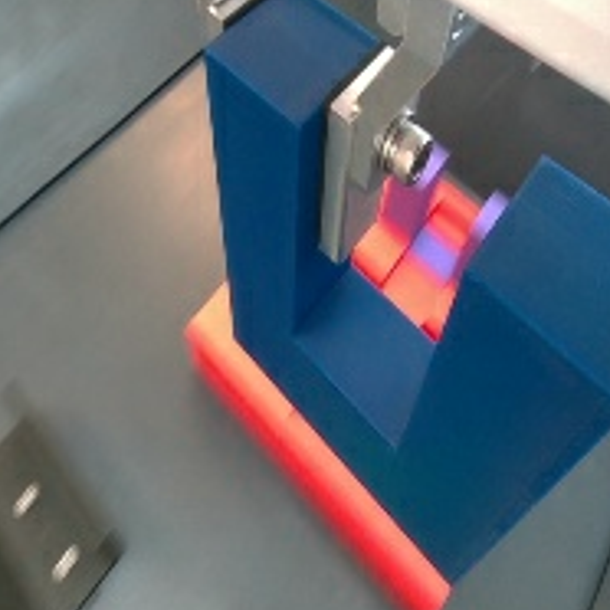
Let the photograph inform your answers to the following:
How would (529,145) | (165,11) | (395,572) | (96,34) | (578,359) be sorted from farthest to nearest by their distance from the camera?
(165,11)
(96,34)
(529,145)
(395,572)
(578,359)

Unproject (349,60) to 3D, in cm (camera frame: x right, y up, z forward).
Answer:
(1.0, 4.1, 11.3)

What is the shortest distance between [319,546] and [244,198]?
0.995 feet

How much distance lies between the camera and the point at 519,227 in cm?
9.7

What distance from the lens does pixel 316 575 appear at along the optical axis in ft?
1.26

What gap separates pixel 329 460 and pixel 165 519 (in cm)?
13.3

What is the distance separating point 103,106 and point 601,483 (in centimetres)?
53.5

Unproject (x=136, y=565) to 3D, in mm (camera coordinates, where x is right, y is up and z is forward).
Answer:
(-125, -145, 373)

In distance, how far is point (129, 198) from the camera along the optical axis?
50.3cm

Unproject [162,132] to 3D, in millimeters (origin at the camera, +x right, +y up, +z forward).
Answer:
(-154, 140, 540)

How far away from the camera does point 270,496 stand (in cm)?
40.2

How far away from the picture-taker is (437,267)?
44.6cm

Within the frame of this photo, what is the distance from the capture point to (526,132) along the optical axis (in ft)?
1.53

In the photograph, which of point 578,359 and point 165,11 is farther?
point 165,11

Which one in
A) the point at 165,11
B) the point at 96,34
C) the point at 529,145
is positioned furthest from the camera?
the point at 165,11

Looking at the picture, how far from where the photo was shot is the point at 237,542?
0.39 metres

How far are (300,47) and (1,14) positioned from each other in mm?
488

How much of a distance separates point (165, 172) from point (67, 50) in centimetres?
13.8

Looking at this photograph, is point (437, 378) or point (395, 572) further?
point (395, 572)

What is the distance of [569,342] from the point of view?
3.48 inches

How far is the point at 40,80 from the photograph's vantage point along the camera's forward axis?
19.31 inches

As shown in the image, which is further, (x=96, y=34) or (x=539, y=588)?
(x=96, y=34)
